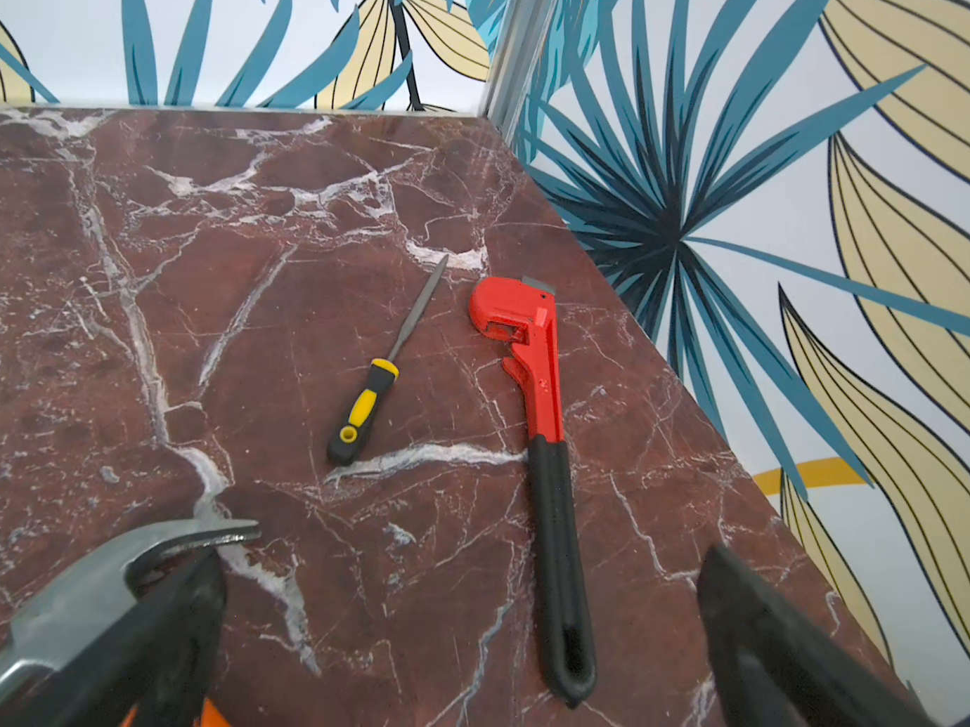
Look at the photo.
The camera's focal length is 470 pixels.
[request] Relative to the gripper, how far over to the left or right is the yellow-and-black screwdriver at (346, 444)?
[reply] Close to 58 millimeters to the left.
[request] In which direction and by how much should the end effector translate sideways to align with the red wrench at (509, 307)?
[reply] Approximately 32 millimeters to the right.
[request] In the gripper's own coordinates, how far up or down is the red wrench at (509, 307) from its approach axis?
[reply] Shift 58 millimeters down.
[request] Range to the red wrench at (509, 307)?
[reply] Roughly 317 millimeters from the viewpoint.
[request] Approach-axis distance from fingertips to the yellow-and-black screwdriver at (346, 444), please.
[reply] About 119 millimeters.
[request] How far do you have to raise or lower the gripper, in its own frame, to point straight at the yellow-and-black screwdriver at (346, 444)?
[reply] Shift 78 millimeters down.
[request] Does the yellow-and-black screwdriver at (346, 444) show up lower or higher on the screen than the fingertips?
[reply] In the image, the yellow-and-black screwdriver at (346, 444) appears higher than the fingertips.
